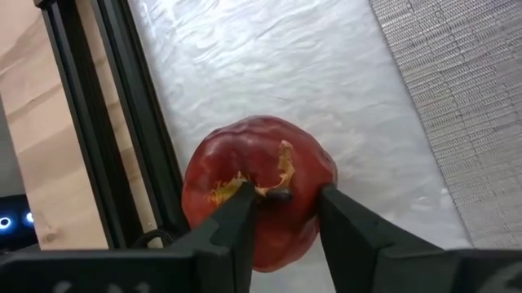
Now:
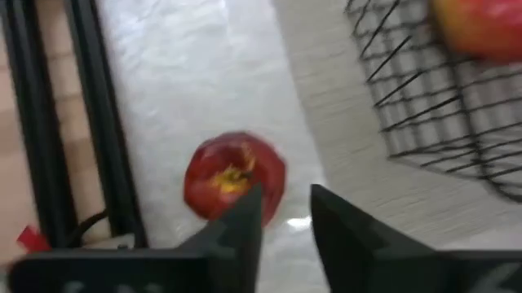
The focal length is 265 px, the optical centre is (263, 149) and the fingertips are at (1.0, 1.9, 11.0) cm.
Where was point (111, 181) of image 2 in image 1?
[159, 193]
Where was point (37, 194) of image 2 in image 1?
[99, 208]
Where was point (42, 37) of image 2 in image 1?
[86, 42]
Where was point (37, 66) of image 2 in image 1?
[85, 76]
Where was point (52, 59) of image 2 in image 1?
[98, 63]
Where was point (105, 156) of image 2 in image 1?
[148, 165]
